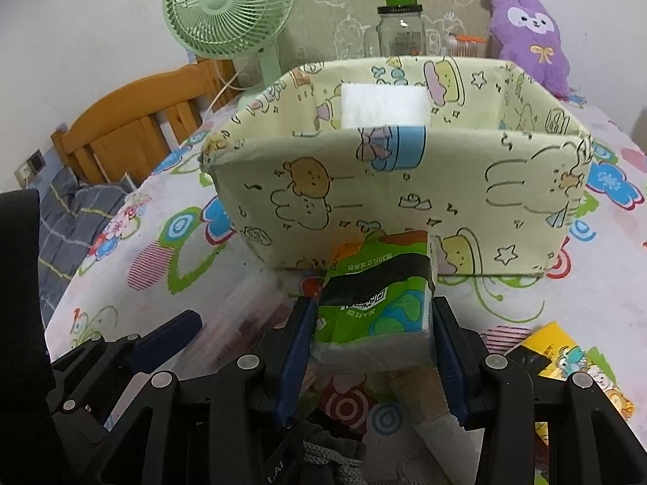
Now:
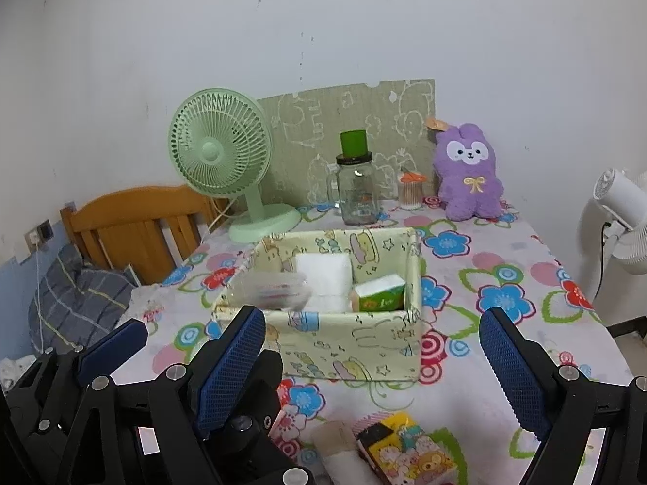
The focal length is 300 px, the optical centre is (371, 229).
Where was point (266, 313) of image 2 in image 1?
[311, 134]
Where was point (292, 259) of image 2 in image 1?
[334, 100]
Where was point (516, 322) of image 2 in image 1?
[628, 207]
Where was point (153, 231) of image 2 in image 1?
[150, 128]
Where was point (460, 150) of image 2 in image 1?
[524, 17]
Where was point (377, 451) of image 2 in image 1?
hidden
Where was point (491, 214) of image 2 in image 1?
[559, 91]
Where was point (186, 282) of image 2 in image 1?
[182, 164]
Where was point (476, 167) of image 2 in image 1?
[543, 36]
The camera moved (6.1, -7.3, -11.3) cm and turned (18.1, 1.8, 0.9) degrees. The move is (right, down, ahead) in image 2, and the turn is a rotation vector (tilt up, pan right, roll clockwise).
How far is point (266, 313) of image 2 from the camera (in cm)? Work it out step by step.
Same point in image 1: (311, 134)
Lens distortion: too large to triangulate
Depth ≈ 24.1 cm
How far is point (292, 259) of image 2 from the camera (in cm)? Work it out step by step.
Same point in image 1: (334, 100)
Lens distortion: too large to triangulate
Depth ≈ 38.8 cm
